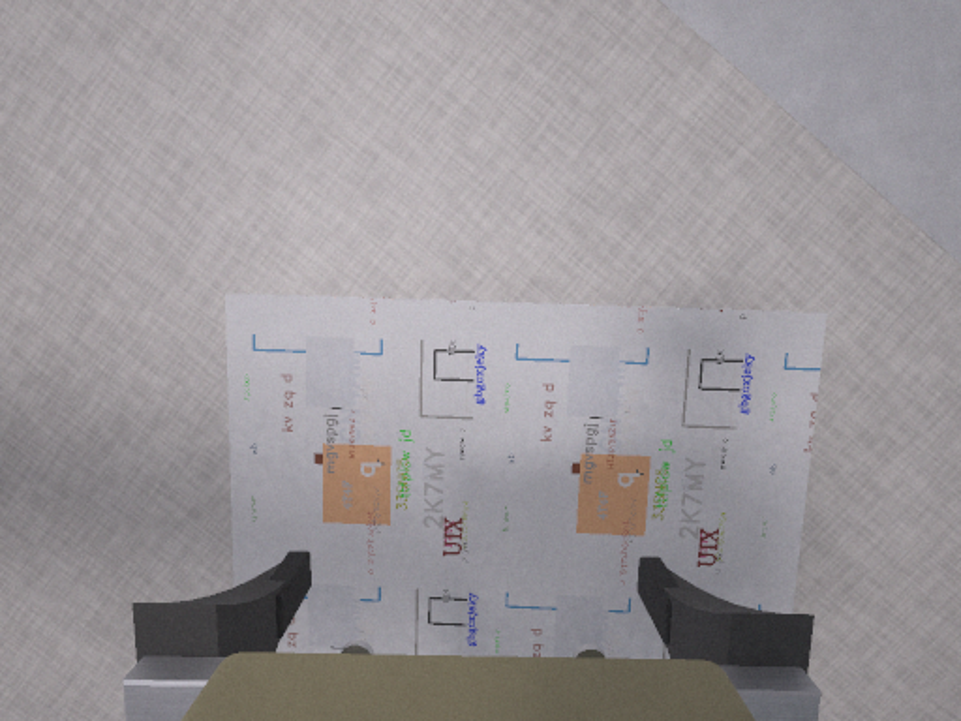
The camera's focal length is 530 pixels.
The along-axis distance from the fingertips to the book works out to 9.6 cm.
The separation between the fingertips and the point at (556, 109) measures 18.8 cm.
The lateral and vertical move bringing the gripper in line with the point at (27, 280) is 20.4 cm to the left and 7.0 cm up.
